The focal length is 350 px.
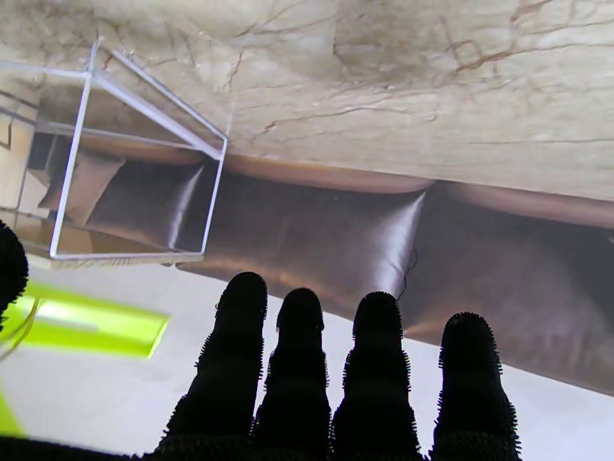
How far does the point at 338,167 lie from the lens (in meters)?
0.539

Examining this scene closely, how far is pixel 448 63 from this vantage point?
21.0 centimetres

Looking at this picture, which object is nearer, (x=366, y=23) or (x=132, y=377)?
(x=366, y=23)

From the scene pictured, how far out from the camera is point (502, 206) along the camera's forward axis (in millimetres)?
455

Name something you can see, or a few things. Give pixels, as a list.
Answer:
- clip [88,324]

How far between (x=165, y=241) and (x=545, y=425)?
60.6 cm

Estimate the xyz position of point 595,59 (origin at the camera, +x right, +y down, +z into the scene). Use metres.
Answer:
(0.144, -0.085, 0.180)

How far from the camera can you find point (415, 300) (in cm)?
46.3

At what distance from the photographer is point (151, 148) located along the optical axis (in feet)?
2.278

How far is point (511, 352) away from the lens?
0.416 meters

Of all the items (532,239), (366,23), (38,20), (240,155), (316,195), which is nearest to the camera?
(366,23)

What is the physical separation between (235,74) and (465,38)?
6.30 inches

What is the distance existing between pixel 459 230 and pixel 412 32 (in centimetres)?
33.0

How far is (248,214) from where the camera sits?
579mm

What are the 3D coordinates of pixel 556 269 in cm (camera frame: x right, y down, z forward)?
(29.6, 4.6, 42.2)

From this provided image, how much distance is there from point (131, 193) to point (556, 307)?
0.714 metres

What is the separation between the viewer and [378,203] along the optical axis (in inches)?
20.12

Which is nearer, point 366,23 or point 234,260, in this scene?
point 366,23
